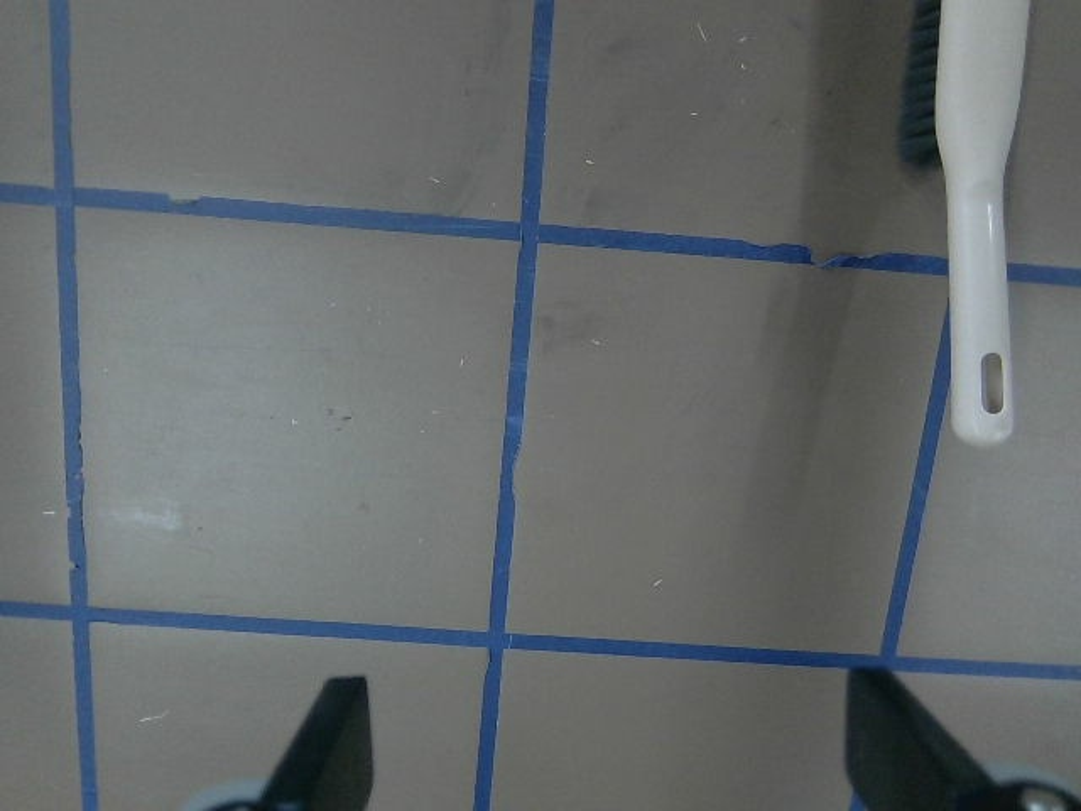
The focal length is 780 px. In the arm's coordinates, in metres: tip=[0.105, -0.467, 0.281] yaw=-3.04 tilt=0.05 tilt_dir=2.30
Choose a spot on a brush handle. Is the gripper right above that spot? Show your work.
Brush handle: pixel (982, 34)
Going straight down, the gripper lands at: (553, 437)
Offset right in the picture ~ 0.195 m
Offset up in the picture ~ 0.193 m
Picture right, in the arm's axes = (cos(yaw), sin(yaw)) = (cos(-3.04), sin(-3.04)) = (-0.995, -0.101)
Picture up, in the arm's axes = (-sin(yaw), cos(yaw)) = (0.101, -0.995)
Move = offset right * picture right + offset up * picture up = 0.195 * (-0.995, -0.101) + 0.193 * (0.101, -0.995) = (-0.175, -0.212) m
Goal = tip + move = (0.105, -0.467) + (-0.175, -0.212) = (-0.070, -0.679) m
Distance to move = sqrt((-0.175)**2 + (-0.212)**2) = 0.275 m
Lined up (within 0.02 m)? 0.275 >= 0.02, so no
